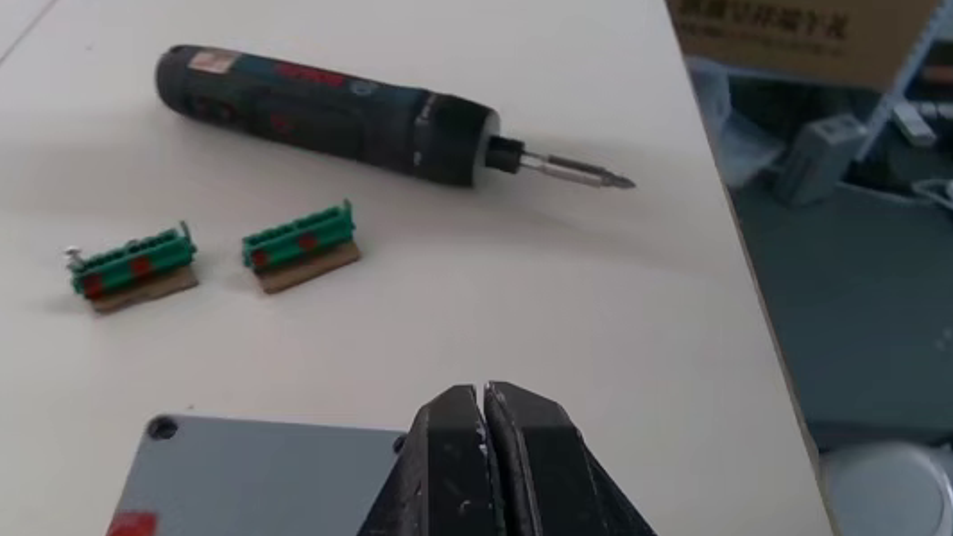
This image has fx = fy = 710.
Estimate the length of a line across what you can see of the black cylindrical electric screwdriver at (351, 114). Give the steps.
Real size: about 23.2 cm
Edge pixels: (157, 65), (631, 186)
Apparent size = sqrt((631 - 157)^2 + (186 - 65)^2) = 489 px
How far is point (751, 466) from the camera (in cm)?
23.5
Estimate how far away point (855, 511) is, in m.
0.352
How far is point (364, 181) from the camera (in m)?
0.322
